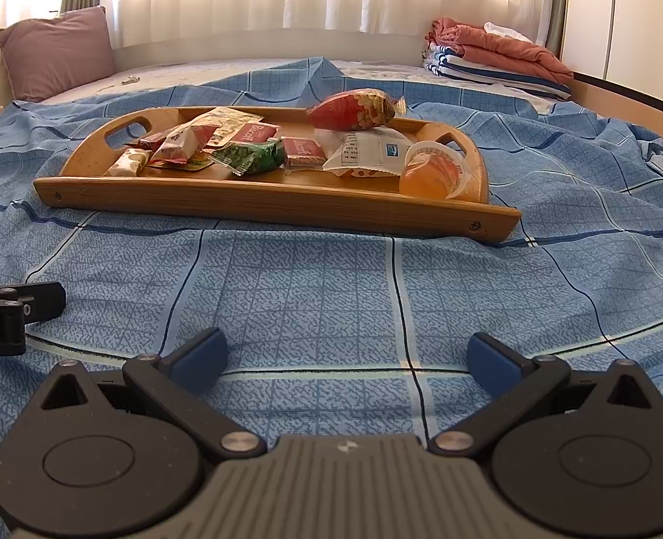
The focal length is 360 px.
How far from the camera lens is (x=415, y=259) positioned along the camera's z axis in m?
0.202

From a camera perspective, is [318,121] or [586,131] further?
[586,131]

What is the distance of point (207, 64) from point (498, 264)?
5.004ft

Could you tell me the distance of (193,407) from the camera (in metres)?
0.068

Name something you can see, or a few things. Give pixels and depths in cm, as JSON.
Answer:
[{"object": "wooden tray", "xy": [275, 203], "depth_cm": 22.6}, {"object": "red bag", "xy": [351, 110], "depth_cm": 29.4}, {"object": "jelly cup", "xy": [435, 172], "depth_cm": 23.4}, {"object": "green pea packet", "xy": [250, 157], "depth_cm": 26.5}]

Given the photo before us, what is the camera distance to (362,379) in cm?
13.6

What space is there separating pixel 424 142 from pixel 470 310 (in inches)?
5.06

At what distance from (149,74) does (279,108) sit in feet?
3.643

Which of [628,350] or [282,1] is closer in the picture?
[628,350]

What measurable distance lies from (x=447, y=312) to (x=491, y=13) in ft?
5.916

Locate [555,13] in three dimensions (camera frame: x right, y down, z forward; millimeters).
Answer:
(1047, -1193, 1170)

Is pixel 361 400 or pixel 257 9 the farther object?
pixel 257 9

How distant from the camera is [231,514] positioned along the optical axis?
42mm

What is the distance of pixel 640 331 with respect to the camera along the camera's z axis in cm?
14.8

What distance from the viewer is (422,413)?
12.2 cm

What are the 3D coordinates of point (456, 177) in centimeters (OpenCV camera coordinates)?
(8.6, -6.3, 23.8)

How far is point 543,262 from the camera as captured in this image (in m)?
0.207

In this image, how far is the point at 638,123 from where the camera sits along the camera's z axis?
2.570 feet
